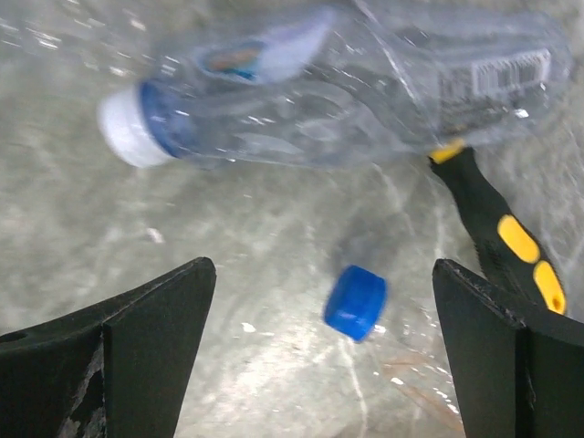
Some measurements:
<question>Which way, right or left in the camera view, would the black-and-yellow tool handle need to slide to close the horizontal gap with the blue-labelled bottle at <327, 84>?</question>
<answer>Left</answer>
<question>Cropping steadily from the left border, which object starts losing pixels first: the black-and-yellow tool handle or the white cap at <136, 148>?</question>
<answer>The white cap</answer>
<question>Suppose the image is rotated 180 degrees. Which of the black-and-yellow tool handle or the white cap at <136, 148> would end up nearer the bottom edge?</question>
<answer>The white cap</answer>
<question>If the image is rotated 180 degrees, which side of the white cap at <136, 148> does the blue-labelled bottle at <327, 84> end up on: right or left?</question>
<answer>Left</answer>
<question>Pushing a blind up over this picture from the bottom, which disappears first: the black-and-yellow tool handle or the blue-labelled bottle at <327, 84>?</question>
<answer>The black-and-yellow tool handle</answer>
